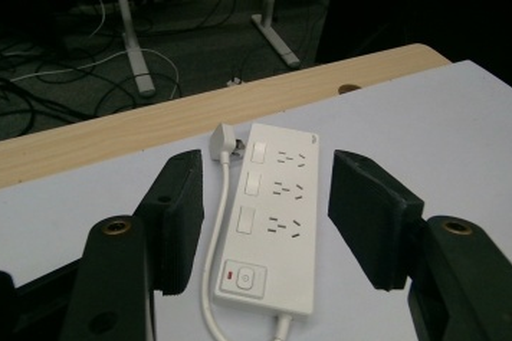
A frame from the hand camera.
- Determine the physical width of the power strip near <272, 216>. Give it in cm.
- Roughly 8.5cm
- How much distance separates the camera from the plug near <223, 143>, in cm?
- Roughly 35.4cm
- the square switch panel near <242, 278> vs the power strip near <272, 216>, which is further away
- The power strip
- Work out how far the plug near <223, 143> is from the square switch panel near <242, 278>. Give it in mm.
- Roughly 152mm
